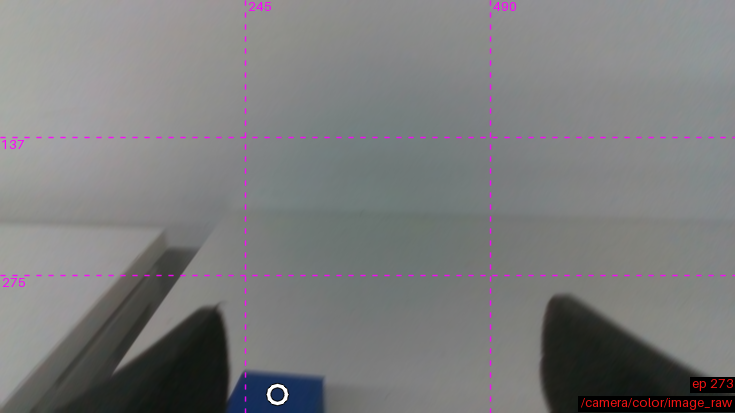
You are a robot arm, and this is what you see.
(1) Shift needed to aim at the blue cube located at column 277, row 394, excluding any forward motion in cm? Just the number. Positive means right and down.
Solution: (-5.7, 14.0)
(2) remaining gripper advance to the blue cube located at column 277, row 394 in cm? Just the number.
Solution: 14.0
